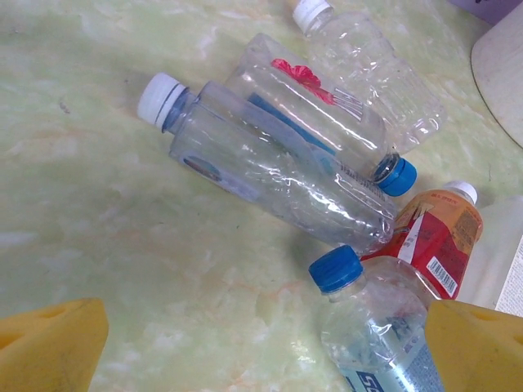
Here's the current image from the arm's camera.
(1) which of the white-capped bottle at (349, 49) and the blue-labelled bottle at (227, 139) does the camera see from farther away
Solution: In this photo, of the white-capped bottle at (349, 49) and the blue-labelled bottle at (227, 139), the more distant one is the white-capped bottle.
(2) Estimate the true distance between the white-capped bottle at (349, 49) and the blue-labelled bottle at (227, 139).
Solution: The estimated distance from the blue-labelled bottle at (227, 139) to the white-capped bottle at (349, 49) is 15.4cm.
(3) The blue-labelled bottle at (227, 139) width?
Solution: The blue-labelled bottle at (227, 139) is roughly 5.4cm across.
